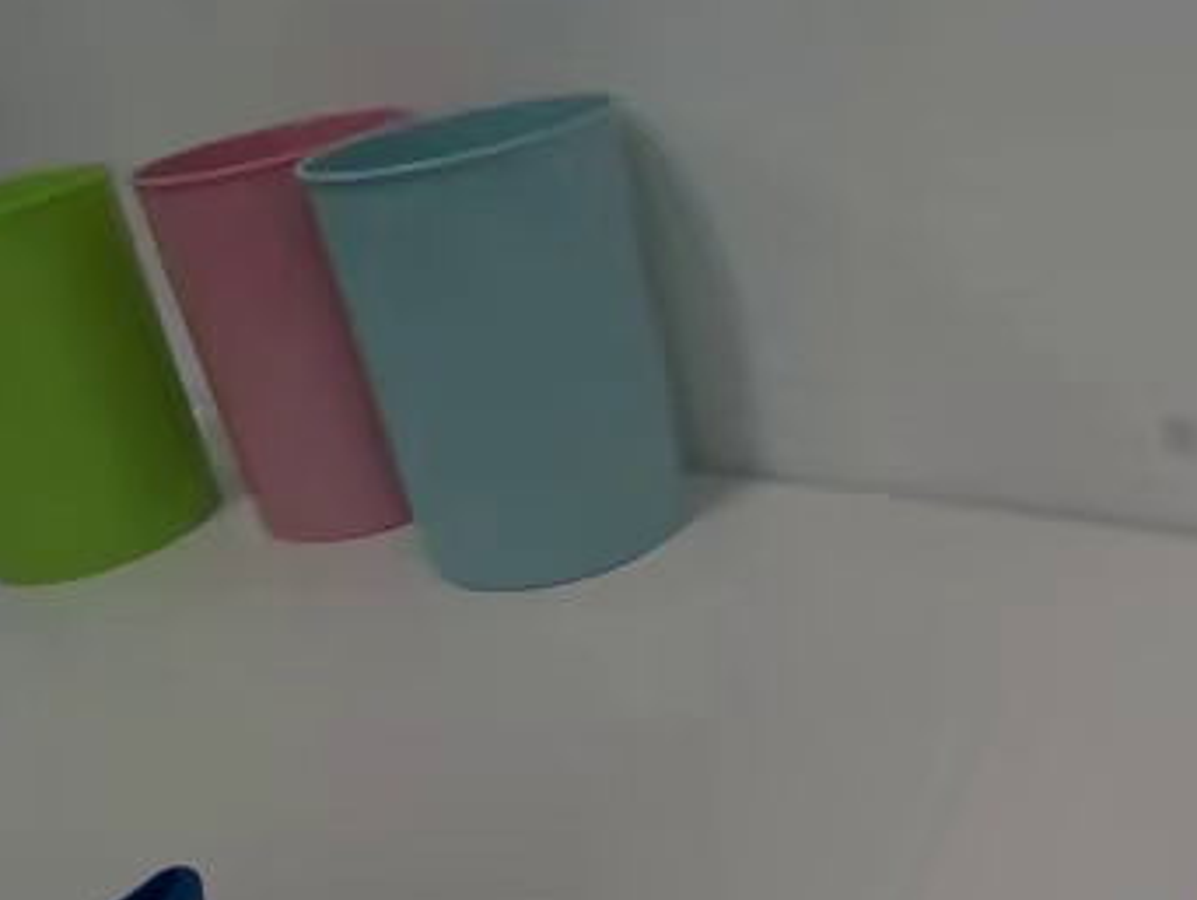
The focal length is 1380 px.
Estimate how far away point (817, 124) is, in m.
0.613
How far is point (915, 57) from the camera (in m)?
0.572
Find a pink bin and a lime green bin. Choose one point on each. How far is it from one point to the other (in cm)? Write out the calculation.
Pink bin: pixel (278, 320), depth ≈ 69.6 cm
Lime green bin: pixel (43, 376), depth ≈ 76.1 cm
Gap across the image ≈ 15.3 cm
Depth gap = 76.1 − 69.6 = 6.5 cm
Straight-line distance = √(gap across the image² + depth gap²) = √(15.3² + 6.5²) = 16.6 cm
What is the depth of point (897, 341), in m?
0.643
